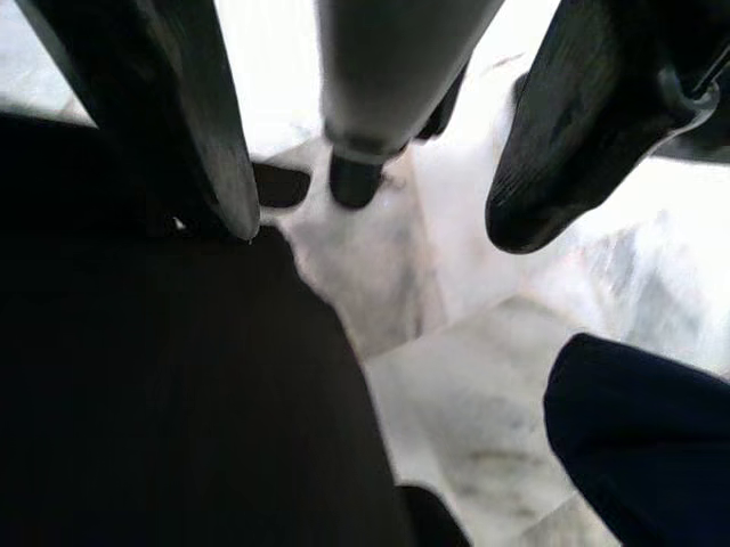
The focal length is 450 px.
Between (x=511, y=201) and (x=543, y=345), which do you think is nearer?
(x=511, y=201)

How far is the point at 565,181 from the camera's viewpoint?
7.2cm

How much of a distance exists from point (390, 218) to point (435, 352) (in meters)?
0.198

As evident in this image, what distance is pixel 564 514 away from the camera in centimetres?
66.9

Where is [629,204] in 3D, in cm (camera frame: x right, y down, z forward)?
(38.3, -11.1, 65.7)

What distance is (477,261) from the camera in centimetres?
63.8

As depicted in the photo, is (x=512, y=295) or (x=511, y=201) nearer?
(x=511, y=201)

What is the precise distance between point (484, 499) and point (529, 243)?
0.663 metres

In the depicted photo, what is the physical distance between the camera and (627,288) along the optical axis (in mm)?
658

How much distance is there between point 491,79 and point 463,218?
0.197 meters

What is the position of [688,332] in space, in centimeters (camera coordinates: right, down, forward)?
(48.0, 7.7, 67.1)

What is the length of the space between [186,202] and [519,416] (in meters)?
0.662

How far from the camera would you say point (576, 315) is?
2.137ft

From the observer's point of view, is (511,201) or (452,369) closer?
(511,201)

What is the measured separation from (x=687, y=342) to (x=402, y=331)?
1.411 ft

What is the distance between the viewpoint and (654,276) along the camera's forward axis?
66.3 centimetres

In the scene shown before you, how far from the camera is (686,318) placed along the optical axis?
0.671 metres

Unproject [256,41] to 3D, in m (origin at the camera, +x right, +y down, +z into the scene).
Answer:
(-0.147, -0.320, 0.603)

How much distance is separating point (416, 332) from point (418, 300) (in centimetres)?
4.5

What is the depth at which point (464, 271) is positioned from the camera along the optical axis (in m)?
0.637

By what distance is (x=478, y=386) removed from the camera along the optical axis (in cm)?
64.5
